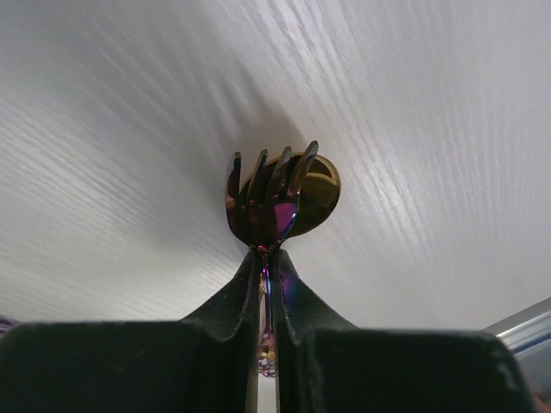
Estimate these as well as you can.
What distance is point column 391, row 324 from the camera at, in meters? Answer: 0.233 m, roughly.
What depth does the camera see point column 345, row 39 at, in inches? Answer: That's 3.8 in.
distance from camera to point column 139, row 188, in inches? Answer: 4.4 in or so.
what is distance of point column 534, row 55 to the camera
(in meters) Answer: The camera is 0.117 m from point column 534, row 55.
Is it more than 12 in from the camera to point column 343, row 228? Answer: No
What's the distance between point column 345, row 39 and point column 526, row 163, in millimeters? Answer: It's about 116 mm.
